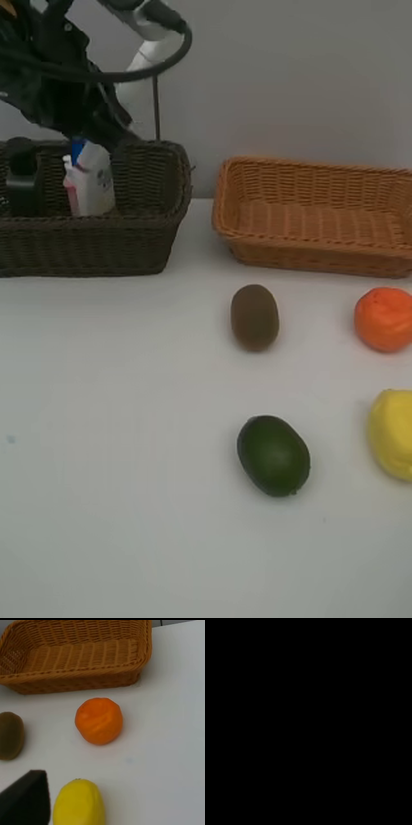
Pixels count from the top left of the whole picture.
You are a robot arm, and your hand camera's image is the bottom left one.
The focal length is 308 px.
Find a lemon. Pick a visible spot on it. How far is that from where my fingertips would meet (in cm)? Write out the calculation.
Where the fingertips would meet: at (153, 780), depth ≈ 12.0 cm
Lemon: at (78, 803), depth ≈ 34.9 cm
Forward = object depth − fingertip depth = 34.9 − 12.0 = 22.9 cm
Right of the fingertips ≈ -7.9 cm
Down from the fingertips ≈ 8.3 cm
Distance = √(forward² + right² + down²) = √(22.9² + (-7.9)² + 8.3²) = 25.6 cm
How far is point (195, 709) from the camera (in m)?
0.507
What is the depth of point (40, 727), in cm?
51.7
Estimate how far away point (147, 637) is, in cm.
53.8
